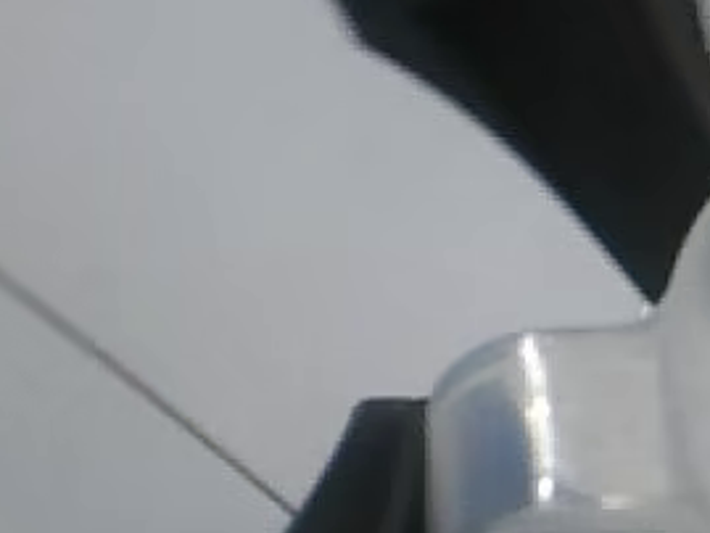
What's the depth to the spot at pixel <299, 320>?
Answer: It's roughly 447 mm from the lens.
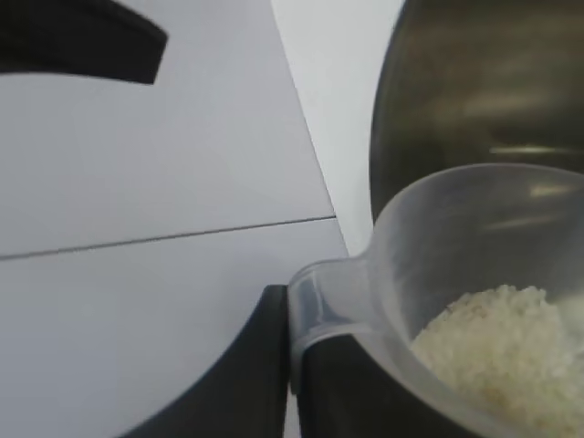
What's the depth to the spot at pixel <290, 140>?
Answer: It's roughly 481 mm from the lens.
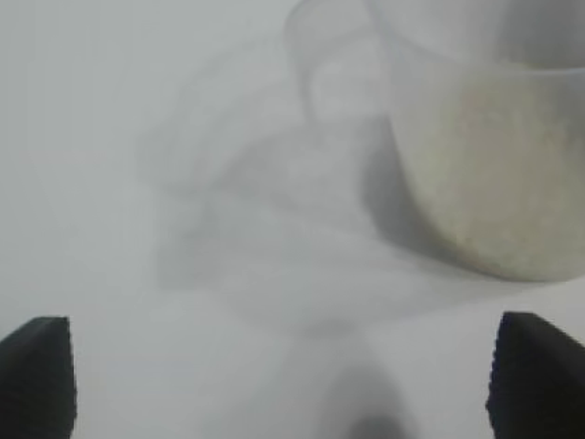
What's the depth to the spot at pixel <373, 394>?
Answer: It's roughly 177 mm from the lens.
